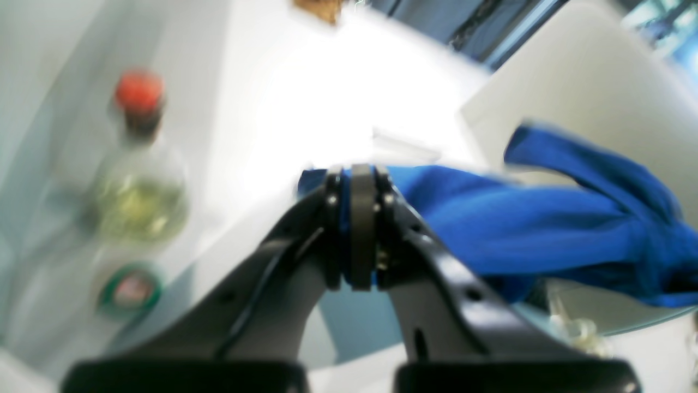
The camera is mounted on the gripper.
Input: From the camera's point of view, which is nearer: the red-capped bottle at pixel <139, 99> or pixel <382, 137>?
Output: The red-capped bottle at pixel <139, 99>.
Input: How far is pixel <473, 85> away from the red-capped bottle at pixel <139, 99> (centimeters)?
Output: 119.2 centimeters.
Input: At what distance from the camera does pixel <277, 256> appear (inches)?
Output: 2.9 inches.
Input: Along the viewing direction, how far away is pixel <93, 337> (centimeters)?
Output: 31.4 centimeters.
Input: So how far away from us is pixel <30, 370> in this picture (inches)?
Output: 11.0 inches.
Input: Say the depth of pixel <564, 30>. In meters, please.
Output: 0.740 meters.
